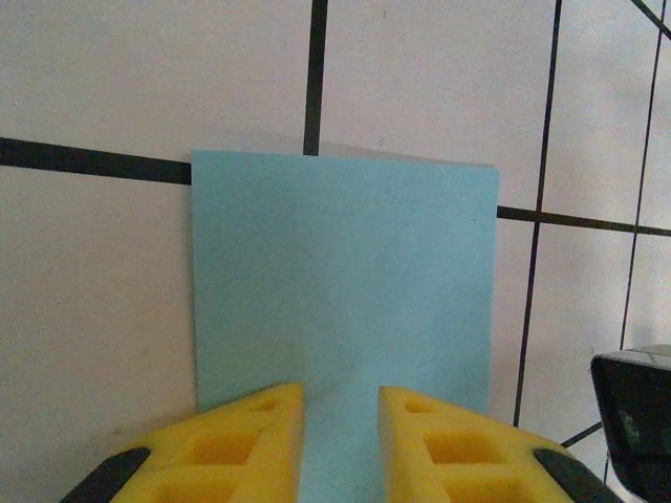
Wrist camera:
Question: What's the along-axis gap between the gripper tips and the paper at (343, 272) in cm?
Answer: 1.7 centimetres more.

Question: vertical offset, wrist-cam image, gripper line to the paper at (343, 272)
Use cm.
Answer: A correction of 2.5 centimetres up.

